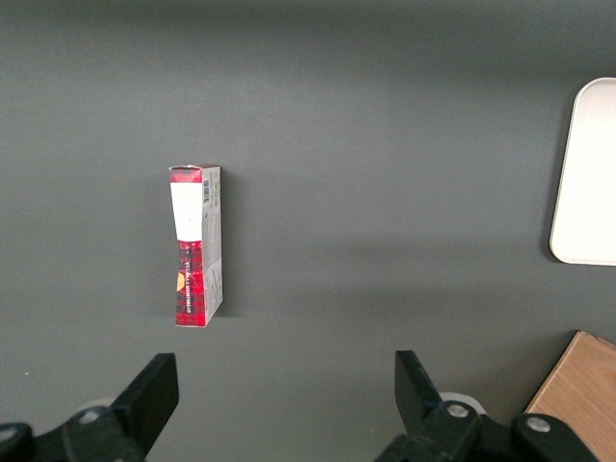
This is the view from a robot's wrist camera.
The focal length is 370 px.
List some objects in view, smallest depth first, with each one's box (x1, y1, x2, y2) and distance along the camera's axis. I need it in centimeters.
red and white box: [169, 165, 222, 327], 43.1 cm
brown wooden block: [526, 332, 616, 462], 52.9 cm
white tray: [551, 78, 616, 265], 53.6 cm

